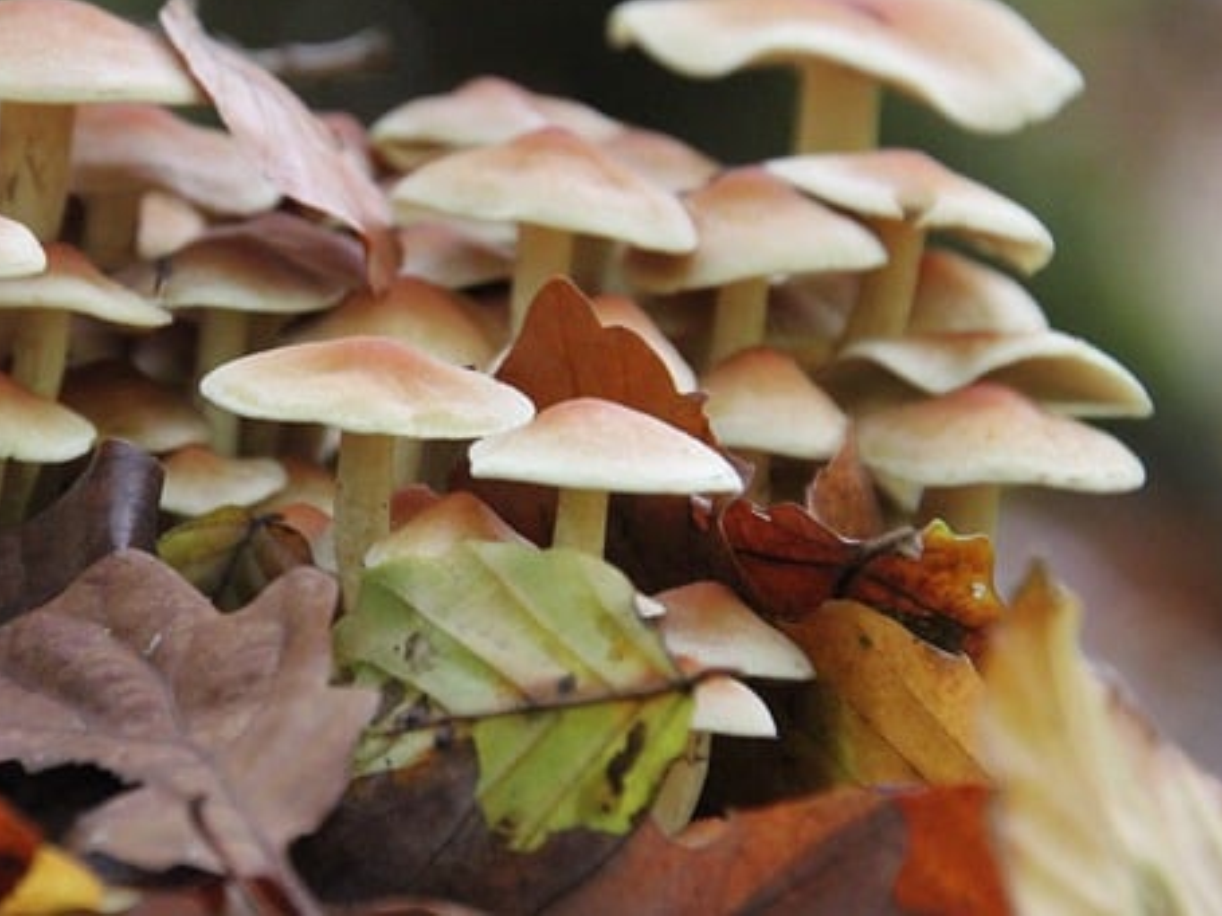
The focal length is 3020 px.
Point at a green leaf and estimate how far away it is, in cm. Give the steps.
Location: (527, 680)
Edges: (366, 570), (664, 774)
Apparent span = √((664 - 366)² + (774 - 570)²) = 361 px
True span ≈ 3.4 cm
Distance from the camera = focal length × true span / apparent span = 3020 × 3.4 / 361 = 28.4 cm
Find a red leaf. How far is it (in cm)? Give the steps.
Location: (286, 138)
Edges: (165, 6), (396, 272)
Apparent span = √((396 - 165)² + (272 - 6)²) = 352 px
True span ≈ 4.1 cm
Distance from the camera = focal length × true span / apparent span = 3020 × 4.1 / 352 = 35.2 cm
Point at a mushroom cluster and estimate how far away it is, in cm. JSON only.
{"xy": [283, 326], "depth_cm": 37.1}
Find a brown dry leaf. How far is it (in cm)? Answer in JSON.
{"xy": [141, 713], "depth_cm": 28.3}
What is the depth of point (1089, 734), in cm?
25.4
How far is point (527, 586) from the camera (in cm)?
29.2
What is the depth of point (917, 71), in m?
0.409
